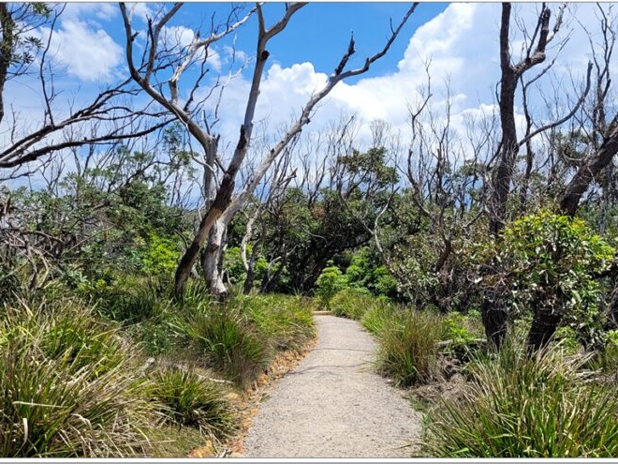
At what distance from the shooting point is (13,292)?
6261 millimetres

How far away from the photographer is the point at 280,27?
9204 mm

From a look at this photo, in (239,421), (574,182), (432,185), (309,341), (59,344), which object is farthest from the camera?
(432,185)

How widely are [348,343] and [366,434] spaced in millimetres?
5303

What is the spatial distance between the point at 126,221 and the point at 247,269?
720 cm

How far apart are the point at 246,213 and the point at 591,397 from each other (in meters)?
15.9

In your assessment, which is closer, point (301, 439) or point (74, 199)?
point (301, 439)

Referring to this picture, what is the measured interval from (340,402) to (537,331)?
7.92 feet

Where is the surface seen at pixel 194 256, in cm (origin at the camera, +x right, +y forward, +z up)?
(-189, 944, -40)

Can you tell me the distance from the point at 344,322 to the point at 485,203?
696 cm

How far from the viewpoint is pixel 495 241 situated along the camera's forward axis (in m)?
6.71

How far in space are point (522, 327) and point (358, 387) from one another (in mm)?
2333

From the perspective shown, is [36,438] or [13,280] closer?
[36,438]

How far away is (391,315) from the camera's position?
39.2 feet

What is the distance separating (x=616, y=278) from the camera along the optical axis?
6634 mm

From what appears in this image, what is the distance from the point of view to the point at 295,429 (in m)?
5.74

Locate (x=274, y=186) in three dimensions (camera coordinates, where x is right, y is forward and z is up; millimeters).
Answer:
(-980, 16440, 1323)

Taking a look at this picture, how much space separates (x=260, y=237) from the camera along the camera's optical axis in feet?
55.3

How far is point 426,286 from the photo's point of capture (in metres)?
12.3

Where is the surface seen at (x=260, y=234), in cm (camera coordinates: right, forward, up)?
(-148, 1760, -9)

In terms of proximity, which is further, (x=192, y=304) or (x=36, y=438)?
(x=192, y=304)

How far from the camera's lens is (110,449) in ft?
13.0

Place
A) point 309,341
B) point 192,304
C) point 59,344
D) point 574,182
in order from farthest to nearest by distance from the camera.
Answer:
point 309,341 > point 192,304 > point 574,182 > point 59,344
